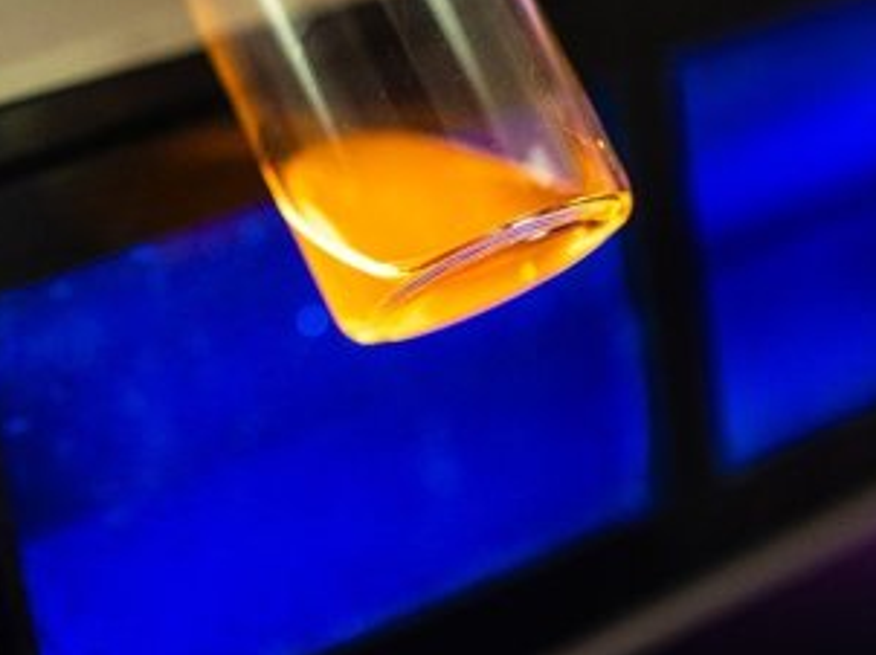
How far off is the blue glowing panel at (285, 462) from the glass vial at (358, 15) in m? 0.039
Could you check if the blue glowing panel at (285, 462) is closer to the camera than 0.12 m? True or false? false
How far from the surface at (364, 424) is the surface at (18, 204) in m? 0.041
